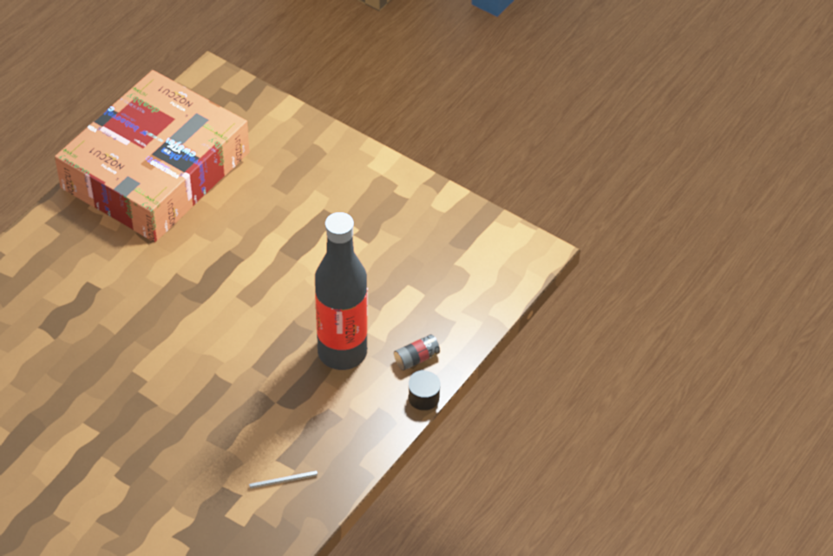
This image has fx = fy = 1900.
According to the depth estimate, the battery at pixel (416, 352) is 2.24 m from the camera.
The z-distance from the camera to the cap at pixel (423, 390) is 2.20 m.
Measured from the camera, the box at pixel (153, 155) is 2.39 m away.
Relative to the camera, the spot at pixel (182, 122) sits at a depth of 2.42 m.
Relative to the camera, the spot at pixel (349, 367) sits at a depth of 2.25 m.
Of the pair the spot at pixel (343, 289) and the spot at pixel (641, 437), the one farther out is the spot at pixel (641, 437).
